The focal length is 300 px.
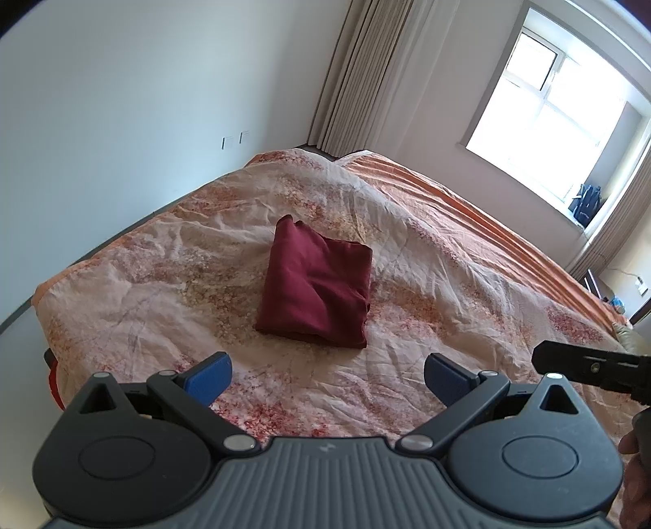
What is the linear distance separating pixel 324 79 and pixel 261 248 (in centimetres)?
242.8

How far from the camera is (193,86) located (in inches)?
46.91

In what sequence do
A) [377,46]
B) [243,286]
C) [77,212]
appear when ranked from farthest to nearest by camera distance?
[377,46], [77,212], [243,286]

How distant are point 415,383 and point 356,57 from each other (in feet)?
8.577

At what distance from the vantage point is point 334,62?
2.161 meters

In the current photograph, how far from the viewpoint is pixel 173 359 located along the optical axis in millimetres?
388

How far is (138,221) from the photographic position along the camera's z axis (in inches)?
55.68

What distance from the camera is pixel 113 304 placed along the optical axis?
40.1cm

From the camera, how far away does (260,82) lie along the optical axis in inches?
64.30

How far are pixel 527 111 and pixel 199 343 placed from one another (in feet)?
9.612

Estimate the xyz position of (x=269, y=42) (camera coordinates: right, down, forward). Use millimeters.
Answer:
(-364, -1499, 1427)

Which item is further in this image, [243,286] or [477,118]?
[477,118]

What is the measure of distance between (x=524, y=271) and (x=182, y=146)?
186.3 centimetres

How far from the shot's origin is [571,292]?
1168mm

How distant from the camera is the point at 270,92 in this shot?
179.6 centimetres

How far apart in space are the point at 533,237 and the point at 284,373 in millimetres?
2741

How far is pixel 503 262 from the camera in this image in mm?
1135

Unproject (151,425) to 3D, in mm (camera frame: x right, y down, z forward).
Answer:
(-43, 36, 58)

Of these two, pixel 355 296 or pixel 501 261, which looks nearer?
pixel 355 296

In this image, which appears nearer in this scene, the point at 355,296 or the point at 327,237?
the point at 355,296

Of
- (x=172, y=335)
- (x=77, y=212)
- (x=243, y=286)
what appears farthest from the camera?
(x=77, y=212)

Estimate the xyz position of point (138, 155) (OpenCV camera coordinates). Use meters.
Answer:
(-0.927, -0.608, 1.157)

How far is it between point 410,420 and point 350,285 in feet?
0.887
